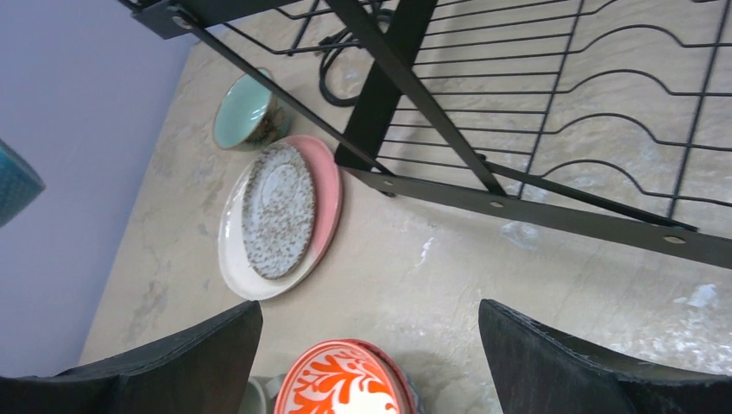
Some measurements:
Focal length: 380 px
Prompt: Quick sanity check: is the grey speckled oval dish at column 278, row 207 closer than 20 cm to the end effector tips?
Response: no

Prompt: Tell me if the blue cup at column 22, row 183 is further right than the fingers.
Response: no

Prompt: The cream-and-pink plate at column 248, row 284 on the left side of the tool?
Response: yes

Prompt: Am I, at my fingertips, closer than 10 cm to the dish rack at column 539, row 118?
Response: no

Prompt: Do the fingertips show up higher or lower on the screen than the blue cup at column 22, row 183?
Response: lower

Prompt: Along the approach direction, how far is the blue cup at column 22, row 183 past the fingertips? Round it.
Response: around 15 cm

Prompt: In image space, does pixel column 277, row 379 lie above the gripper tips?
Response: no

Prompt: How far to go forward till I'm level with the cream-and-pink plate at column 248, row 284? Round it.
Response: around 19 cm

